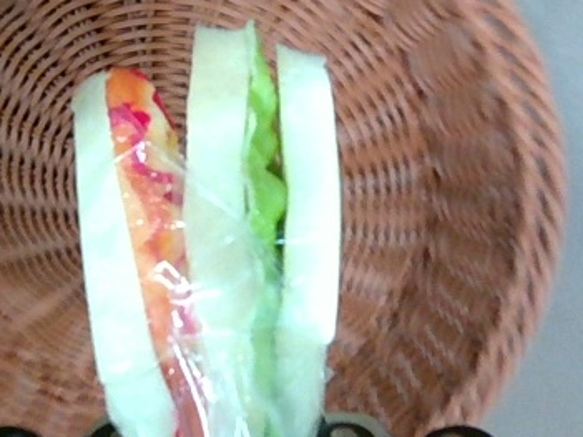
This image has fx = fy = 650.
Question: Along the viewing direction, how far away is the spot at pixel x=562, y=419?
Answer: Approximately 32.3 centimetres

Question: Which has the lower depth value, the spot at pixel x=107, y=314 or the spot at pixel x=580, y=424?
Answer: The spot at pixel x=107, y=314

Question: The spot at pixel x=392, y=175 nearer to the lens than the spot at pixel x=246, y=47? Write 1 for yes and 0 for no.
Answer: 0

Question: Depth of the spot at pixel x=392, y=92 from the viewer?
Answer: Approximately 25.6 centimetres

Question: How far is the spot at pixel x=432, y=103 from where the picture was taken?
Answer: Approximately 25.2 centimetres

